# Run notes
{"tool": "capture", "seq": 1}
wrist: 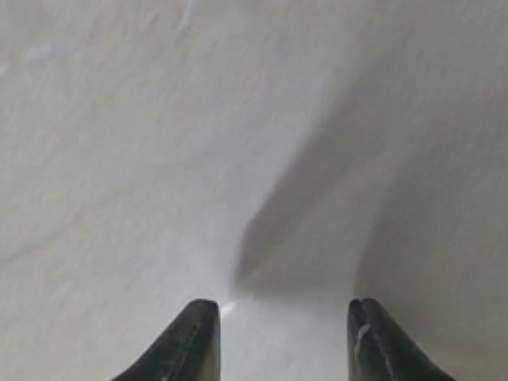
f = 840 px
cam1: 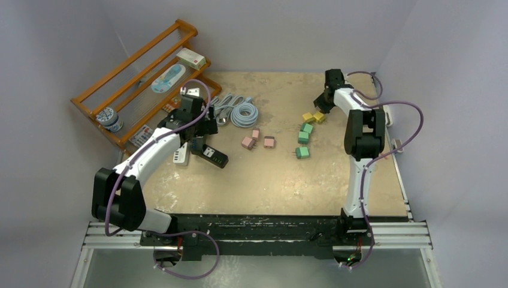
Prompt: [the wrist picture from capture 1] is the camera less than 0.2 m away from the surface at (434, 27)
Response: Yes

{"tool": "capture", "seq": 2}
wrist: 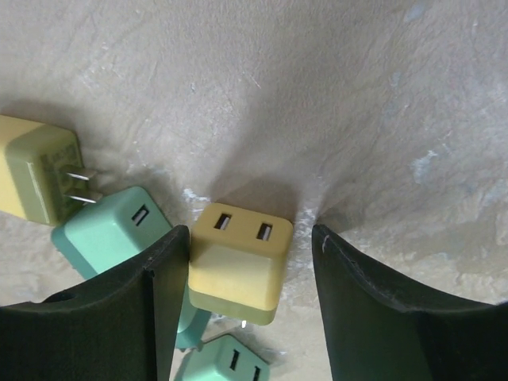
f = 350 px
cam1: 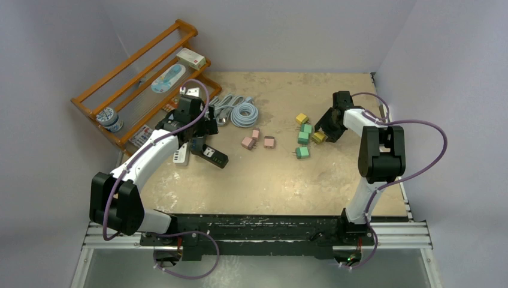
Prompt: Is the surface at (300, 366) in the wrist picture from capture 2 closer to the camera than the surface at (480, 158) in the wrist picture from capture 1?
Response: No

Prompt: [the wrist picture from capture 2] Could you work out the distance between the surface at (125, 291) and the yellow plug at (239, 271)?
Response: 0.064 m

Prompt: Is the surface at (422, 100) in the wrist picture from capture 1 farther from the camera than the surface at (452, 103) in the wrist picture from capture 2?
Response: Yes

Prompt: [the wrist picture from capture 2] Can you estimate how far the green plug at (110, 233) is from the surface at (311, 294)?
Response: 0.099 m

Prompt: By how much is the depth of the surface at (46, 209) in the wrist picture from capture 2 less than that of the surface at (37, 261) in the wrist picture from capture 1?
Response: 0.023 m

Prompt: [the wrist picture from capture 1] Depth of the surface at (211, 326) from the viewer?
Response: 0.130 m

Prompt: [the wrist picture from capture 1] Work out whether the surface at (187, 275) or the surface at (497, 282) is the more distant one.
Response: The surface at (187, 275)

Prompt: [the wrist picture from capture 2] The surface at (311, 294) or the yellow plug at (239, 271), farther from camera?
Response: The surface at (311, 294)

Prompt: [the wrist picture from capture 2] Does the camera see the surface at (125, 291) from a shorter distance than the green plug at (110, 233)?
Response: Yes

